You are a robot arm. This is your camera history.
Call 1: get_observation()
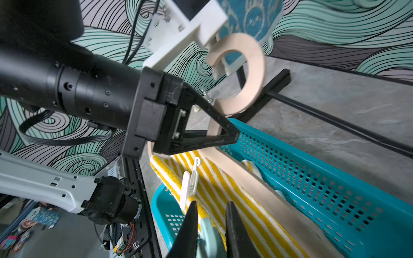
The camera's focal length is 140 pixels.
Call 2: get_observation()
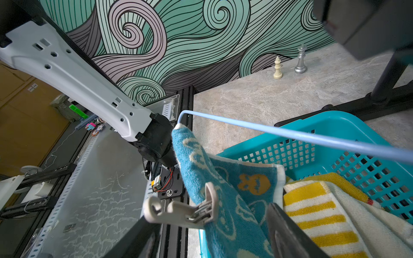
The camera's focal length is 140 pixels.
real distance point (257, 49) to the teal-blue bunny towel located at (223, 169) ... 17.9 inches
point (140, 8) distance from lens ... 16.1 inches
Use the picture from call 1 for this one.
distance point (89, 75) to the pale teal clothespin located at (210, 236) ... 5.2 inches
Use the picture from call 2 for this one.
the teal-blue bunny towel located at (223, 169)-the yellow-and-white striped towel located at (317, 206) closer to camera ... The yellow-and-white striped towel
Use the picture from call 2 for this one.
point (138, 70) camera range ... 21.2 inches
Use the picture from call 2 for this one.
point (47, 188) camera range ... 21.4 inches
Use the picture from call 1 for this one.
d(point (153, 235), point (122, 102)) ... 15.1 inches
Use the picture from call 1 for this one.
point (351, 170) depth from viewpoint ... 11.9 inches
